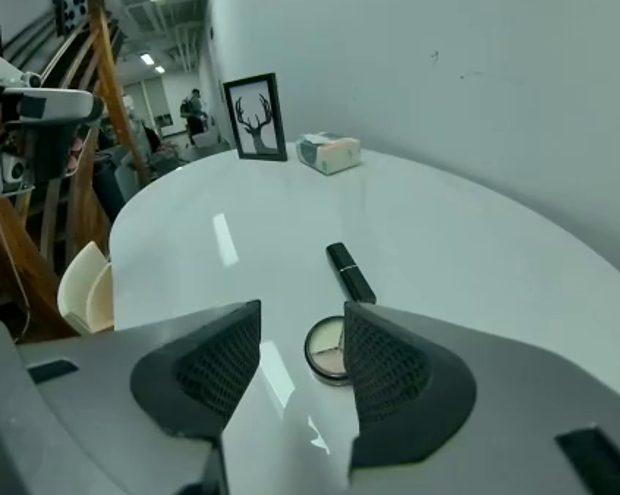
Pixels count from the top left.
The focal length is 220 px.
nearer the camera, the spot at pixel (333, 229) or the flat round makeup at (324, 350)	The flat round makeup at (324, 350).
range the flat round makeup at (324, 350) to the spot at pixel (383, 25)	57.1 cm.
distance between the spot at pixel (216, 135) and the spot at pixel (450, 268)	470.8 cm.
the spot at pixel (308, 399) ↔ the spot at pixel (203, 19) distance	434.6 cm.
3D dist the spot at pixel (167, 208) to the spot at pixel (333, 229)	32.0 cm.
